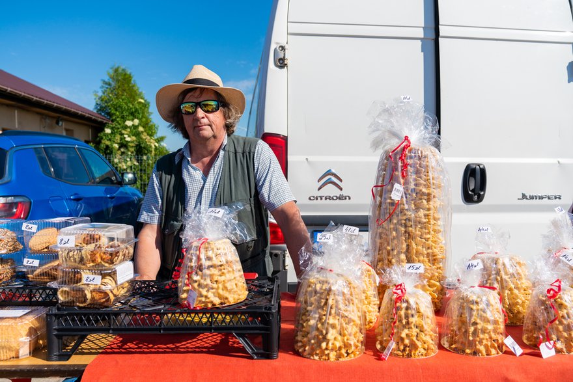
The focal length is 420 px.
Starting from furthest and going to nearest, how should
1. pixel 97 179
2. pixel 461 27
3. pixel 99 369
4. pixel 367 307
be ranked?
pixel 97 179, pixel 461 27, pixel 367 307, pixel 99 369

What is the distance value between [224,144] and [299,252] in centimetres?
84

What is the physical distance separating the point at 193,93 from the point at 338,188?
4.14ft

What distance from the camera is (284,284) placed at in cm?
290

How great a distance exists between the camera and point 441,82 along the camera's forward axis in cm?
305

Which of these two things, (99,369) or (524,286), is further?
(524,286)

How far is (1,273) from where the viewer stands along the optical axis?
5.50 ft

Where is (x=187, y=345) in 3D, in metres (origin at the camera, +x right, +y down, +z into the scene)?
(-0.35, 0.54, 1.48)

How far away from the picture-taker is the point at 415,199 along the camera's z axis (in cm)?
161

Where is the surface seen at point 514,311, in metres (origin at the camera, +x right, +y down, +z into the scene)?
(0.87, 0.46, 1.62)

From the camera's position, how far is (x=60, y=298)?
142 cm

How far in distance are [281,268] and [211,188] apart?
3.25 feet

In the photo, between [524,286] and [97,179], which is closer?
[524,286]

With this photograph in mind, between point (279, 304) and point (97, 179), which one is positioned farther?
point (97, 179)

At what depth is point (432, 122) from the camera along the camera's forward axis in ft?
5.89

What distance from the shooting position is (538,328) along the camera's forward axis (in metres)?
1.45

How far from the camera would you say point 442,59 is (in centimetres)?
303

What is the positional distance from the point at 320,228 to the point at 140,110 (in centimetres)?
1607

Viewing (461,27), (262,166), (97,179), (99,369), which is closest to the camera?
(99,369)

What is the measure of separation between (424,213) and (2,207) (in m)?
3.62

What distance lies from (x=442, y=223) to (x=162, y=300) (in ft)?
3.62

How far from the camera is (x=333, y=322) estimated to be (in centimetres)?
133

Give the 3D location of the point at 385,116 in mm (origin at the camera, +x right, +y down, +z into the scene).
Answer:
(415, -315, 1775)
